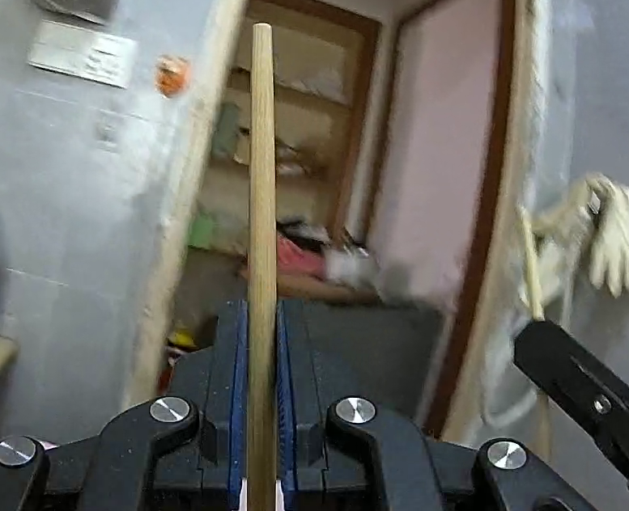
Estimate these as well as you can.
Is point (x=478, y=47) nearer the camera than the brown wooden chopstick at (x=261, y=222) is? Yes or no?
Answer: No
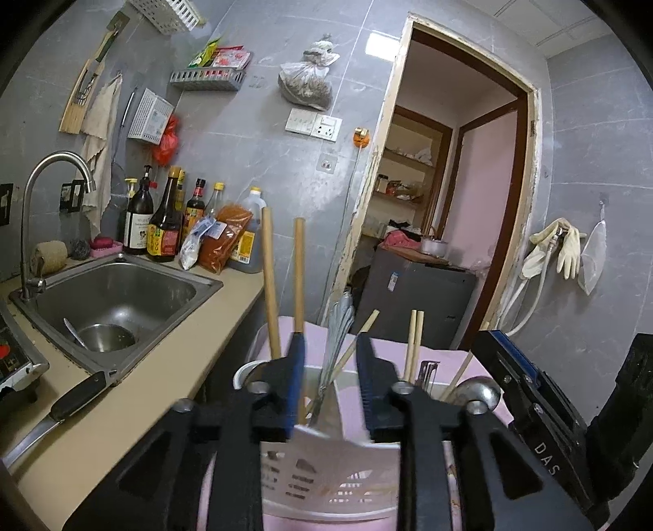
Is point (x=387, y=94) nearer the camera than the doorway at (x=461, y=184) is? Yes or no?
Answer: Yes
